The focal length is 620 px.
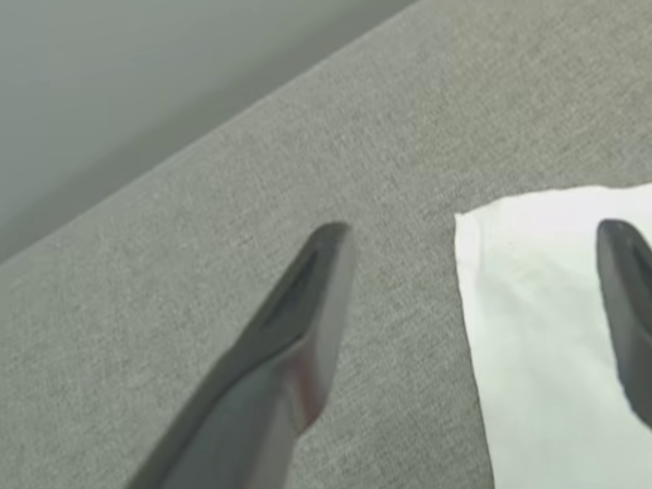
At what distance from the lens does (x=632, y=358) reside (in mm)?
79

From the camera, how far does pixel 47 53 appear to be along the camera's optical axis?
469 millimetres

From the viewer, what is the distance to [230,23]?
491 millimetres

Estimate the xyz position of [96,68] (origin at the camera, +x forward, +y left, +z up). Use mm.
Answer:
(494, 169, 133)

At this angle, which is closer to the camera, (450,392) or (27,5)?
(450,392)

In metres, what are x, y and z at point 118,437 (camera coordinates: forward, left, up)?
(0.252, 0.075, -0.071)

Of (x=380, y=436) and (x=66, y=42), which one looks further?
(x=66, y=42)

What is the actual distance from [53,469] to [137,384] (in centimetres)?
4.3

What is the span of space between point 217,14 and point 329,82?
228 mm

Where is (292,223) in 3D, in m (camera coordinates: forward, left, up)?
(0.258, 0.013, 0.009)

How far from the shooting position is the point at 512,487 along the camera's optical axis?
0.625 ft

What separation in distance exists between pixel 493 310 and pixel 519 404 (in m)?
0.032

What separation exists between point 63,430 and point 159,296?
0.060 meters

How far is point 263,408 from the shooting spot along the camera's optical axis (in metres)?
0.077

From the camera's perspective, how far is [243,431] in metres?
0.075

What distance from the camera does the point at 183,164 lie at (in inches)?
11.93

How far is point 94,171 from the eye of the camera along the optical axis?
595 mm

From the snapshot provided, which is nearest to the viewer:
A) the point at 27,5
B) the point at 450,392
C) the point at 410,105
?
the point at 450,392

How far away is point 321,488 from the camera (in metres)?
0.214

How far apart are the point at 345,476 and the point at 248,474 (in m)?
0.150

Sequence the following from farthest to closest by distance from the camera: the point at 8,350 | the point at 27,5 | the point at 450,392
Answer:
1. the point at 27,5
2. the point at 8,350
3. the point at 450,392

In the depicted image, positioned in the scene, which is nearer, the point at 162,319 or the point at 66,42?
the point at 162,319

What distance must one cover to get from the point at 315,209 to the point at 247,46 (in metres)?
0.305
